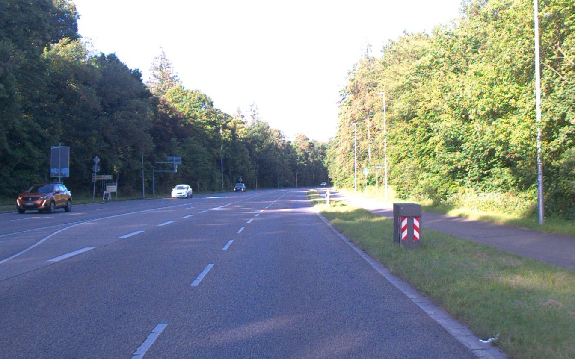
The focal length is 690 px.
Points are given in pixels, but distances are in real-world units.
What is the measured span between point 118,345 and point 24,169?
166 ft

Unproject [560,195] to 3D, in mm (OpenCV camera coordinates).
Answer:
(9532, 550, 24171)

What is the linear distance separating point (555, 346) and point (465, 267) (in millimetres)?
6270

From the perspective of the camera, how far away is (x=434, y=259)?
13.6 meters

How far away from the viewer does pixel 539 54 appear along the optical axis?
978 inches

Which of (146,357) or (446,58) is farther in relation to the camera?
(446,58)

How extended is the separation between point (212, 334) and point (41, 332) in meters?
1.85

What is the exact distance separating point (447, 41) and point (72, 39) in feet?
131

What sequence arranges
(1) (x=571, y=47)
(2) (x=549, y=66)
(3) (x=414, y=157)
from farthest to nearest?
1. (3) (x=414, y=157)
2. (2) (x=549, y=66)
3. (1) (x=571, y=47)

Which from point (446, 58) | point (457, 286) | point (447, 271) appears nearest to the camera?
point (457, 286)

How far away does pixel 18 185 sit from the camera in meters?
51.9

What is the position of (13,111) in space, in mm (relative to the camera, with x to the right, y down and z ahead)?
(-18208, -4281, 45804)

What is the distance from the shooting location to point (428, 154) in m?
42.2

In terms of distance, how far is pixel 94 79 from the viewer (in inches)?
2410

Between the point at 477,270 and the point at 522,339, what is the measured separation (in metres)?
5.54

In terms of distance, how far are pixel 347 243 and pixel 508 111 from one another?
8.74 m

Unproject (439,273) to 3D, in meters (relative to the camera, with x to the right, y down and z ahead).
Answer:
(2.52, 1.49, 11.47)

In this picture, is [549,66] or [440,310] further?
[549,66]

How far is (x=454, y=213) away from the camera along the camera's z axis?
31556 mm

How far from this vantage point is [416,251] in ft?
49.7

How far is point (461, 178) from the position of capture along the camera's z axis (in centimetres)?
3677

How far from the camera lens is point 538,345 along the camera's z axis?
6410 mm

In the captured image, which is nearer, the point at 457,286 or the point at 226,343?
the point at 226,343
